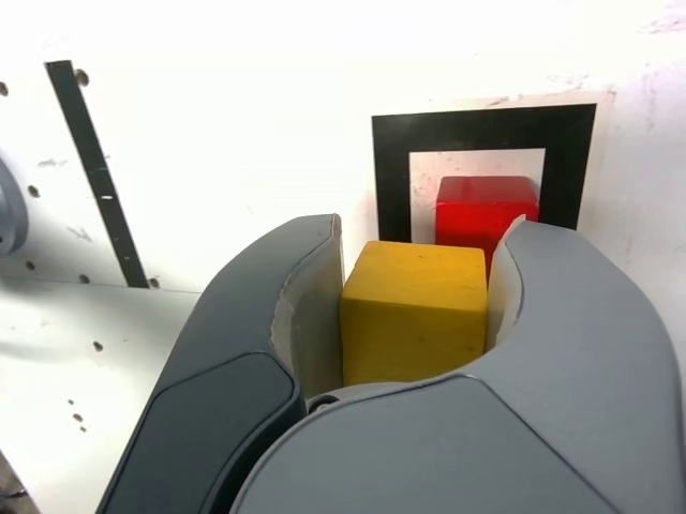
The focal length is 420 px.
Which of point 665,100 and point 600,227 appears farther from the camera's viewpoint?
point 600,227

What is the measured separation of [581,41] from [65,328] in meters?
0.401

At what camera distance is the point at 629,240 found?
195 mm

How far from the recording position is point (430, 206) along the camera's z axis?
21.4cm

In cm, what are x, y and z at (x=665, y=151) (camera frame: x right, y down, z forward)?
(13.7, -4.5, 17.5)

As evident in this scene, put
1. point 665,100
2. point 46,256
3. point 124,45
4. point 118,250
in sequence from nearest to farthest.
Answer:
point 665,100
point 124,45
point 118,250
point 46,256

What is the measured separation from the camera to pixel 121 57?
0.225 meters

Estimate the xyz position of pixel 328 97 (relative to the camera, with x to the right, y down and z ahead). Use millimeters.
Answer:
(-5, -78, 204)

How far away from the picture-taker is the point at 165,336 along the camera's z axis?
0.317 meters

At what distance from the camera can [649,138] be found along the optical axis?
0.573 feet

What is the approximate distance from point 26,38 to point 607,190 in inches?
12.50

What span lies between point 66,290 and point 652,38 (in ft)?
1.274

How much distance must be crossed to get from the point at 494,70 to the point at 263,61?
0.109 meters

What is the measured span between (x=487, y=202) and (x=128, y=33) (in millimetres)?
202

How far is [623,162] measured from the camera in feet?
0.594

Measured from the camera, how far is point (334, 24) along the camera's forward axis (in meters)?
0.189

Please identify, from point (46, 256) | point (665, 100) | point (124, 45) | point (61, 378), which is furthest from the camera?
point (61, 378)

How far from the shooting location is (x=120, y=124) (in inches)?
9.61

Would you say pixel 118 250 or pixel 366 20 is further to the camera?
pixel 118 250

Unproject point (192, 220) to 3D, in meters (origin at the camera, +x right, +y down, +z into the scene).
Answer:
(-0.092, -0.023, 0.260)

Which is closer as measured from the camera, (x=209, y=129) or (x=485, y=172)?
(x=485, y=172)

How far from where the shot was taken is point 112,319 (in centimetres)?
32.5
